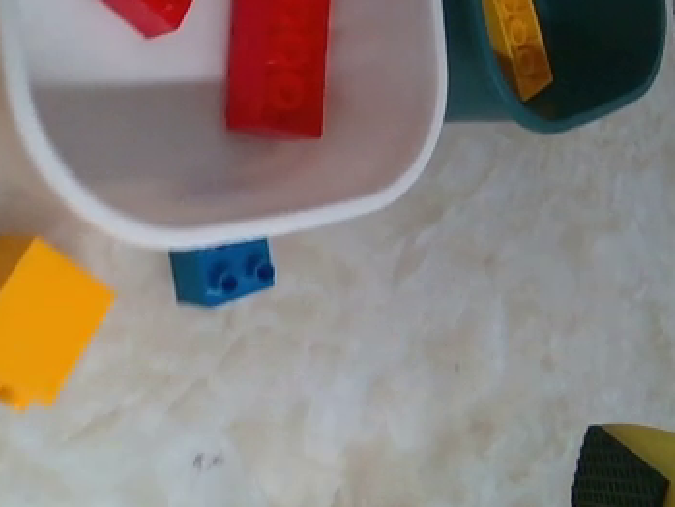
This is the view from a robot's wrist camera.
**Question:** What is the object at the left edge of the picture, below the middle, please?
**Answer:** An orange-yellow toy brick

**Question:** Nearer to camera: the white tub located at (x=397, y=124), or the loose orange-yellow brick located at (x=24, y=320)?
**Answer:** the loose orange-yellow brick

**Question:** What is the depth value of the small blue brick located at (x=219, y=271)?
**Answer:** ~26.3 cm

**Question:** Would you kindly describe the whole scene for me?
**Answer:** A white tub with red toy bricks inside sits on a pale, mottled surface, next to a dark teal tub holding a yellow brick. A blue brick and an orange-yellow brick lie outside the tubs. A dark, ridged piece with a yellow part shows in the bottom right corner.

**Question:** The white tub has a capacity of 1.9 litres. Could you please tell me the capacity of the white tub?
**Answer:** 1.9 litres

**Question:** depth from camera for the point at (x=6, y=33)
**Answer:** ~16.3 cm

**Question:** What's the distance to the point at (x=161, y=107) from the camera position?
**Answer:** ~26.4 cm

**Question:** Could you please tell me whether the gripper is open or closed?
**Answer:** I can't tell, because only part of what may be one gripper finger is in view.

